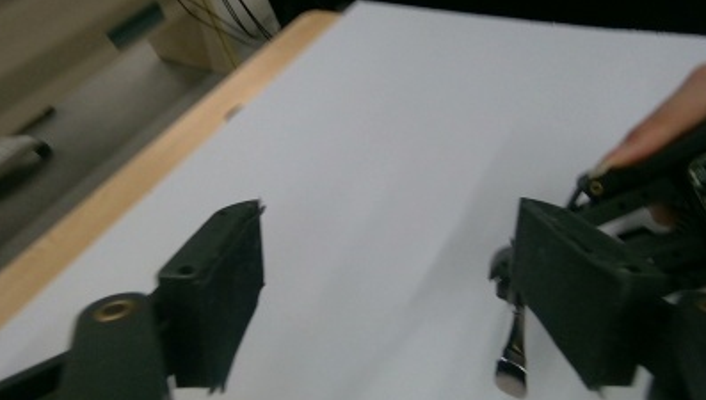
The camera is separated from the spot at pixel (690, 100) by 17cm.
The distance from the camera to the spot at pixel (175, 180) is 40cm.
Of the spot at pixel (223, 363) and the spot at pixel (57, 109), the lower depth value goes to the spot at pixel (223, 363).
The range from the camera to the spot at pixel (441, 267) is 28cm.
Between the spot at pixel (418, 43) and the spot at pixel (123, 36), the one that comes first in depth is the spot at pixel (418, 43).
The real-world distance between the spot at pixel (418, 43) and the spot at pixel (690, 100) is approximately 35cm.
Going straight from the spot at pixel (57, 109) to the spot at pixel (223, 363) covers 227cm.
